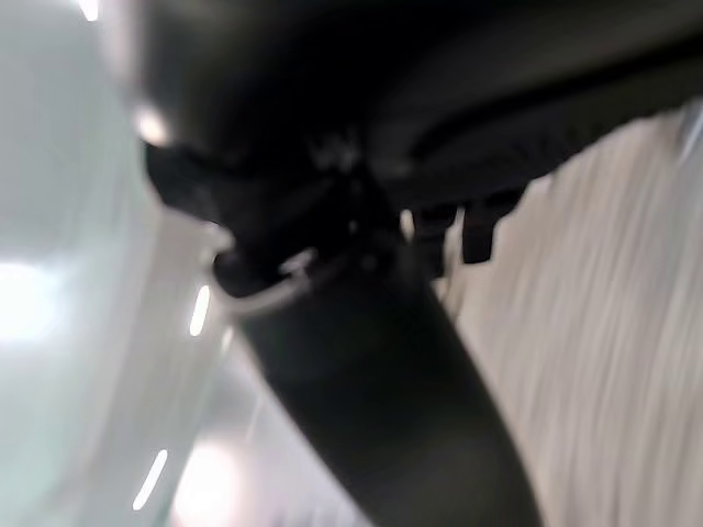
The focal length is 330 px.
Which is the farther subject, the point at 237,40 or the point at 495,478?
the point at 495,478

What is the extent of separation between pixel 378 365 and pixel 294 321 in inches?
0.74

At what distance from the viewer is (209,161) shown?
5.3cm

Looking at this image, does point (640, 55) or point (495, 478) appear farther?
point (495, 478)

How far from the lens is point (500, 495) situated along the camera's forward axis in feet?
0.253

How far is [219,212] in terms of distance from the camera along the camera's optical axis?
0.060m

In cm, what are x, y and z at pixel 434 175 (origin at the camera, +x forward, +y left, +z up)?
(6.2, -1.6, 1.9)

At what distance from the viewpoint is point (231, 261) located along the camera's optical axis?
0.214ft

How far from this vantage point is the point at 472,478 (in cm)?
7.3

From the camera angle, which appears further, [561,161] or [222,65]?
[561,161]

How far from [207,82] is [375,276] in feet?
0.133

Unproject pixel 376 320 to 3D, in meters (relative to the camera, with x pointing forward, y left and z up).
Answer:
(0.066, -0.005, -0.009)

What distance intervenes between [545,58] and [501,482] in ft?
0.272

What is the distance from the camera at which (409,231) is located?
12.2cm

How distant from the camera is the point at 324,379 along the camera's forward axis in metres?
0.067

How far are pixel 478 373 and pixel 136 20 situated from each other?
0.273 ft

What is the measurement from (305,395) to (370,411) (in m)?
0.014

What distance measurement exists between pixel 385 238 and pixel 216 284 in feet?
0.113

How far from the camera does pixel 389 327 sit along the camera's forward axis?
0.066 m

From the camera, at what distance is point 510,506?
80 mm

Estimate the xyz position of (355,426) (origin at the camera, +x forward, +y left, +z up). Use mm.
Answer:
(68, -1, -31)
